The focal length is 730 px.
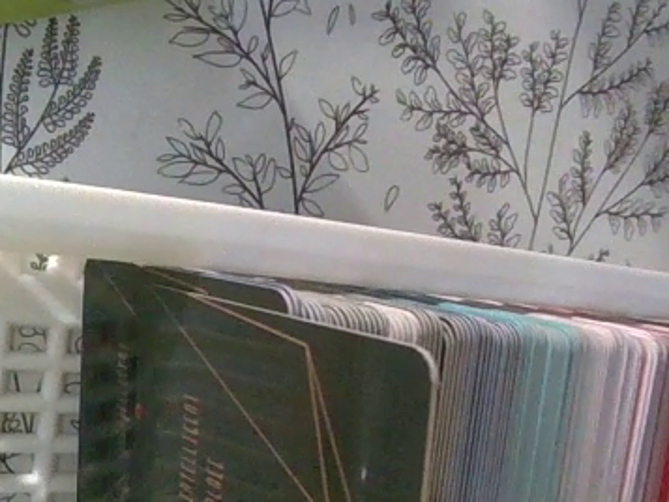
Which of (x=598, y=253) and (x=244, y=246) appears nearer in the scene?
(x=244, y=246)

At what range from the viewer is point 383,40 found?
0.152 m

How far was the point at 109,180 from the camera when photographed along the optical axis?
12.7 cm

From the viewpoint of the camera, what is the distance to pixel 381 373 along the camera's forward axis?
68 mm

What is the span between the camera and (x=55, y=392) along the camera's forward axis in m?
0.126

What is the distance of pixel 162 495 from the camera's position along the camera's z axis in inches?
3.88

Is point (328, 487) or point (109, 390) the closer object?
point (328, 487)

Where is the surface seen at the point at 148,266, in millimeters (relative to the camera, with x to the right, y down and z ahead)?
(-25, 2, 98)

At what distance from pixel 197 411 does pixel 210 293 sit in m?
0.015

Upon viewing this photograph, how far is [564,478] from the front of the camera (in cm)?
11.0

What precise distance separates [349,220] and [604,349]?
0.060 meters

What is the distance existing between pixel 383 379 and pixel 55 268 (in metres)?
0.077

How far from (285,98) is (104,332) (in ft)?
0.197

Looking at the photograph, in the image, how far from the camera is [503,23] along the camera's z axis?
0.167 meters

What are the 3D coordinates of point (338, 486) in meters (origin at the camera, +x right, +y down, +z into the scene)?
(0.000, 0.024, 0.072)

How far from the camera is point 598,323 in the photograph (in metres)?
0.118

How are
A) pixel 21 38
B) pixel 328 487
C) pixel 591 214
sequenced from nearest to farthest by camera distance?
pixel 328 487, pixel 21 38, pixel 591 214

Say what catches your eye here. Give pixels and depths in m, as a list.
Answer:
- credit cards (628, 441): 0.117 m
- end dark card (274, 478): 0.080 m
